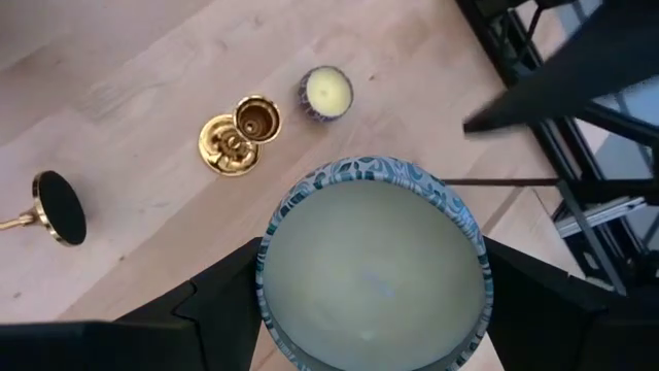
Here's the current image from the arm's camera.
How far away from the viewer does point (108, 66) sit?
About 32.0 centimetres

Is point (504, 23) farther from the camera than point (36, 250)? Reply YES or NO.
YES

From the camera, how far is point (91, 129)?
About 31.5 centimetres

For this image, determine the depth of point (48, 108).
About 30.2 centimetres

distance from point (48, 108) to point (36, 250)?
About 13.0 centimetres

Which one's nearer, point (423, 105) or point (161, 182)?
Point (161, 182)

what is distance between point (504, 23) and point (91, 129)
About 55.5 centimetres

